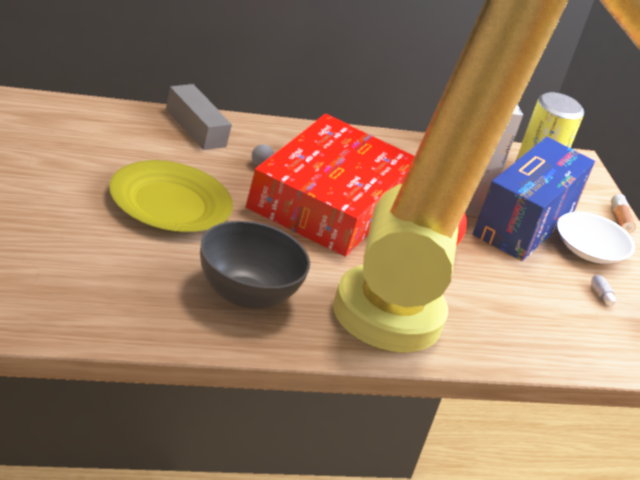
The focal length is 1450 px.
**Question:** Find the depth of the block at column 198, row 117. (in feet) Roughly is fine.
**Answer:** 6

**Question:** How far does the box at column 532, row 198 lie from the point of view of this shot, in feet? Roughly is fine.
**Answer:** 6

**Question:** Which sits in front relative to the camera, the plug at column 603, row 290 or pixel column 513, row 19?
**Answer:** pixel column 513, row 19

